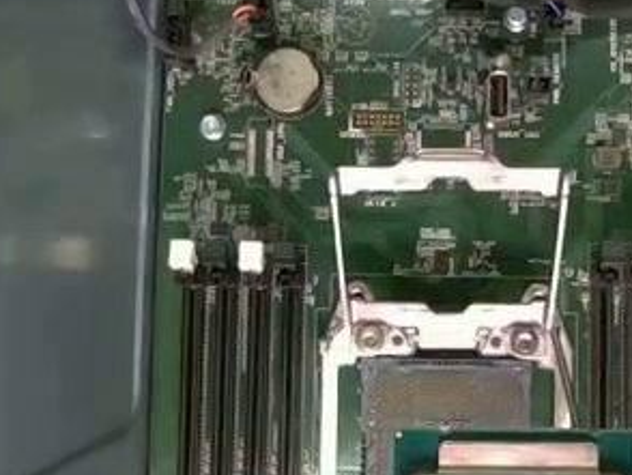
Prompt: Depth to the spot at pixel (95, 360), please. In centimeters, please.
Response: The spot at pixel (95, 360) appears at a camera distance of 23.8 cm.

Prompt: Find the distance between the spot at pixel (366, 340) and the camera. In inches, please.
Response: The depth of the spot at pixel (366, 340) is 10.2 in.

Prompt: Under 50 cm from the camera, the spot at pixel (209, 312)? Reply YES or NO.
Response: YES

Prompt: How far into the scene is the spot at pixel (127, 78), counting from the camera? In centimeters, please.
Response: The spot at pixel (127, 78) sits 25.5 cm from the camera.

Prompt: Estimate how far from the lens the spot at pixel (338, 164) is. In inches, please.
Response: In camera coordinates, the spot at pixel (338, 164) has a depth of 10.5 in.

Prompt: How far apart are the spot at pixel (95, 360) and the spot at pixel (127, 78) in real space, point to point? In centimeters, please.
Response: The spot at pixel (95, 360) and the spot at pixel (127, 78) are 8.1 cm apart.

